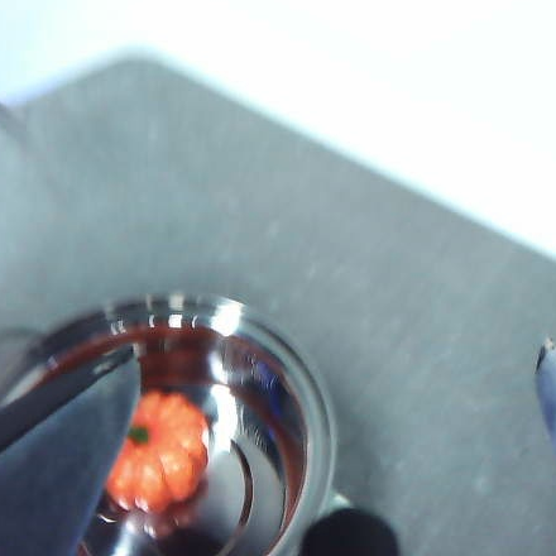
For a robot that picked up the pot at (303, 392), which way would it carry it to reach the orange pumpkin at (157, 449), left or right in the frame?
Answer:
left
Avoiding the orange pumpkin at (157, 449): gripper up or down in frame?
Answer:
up
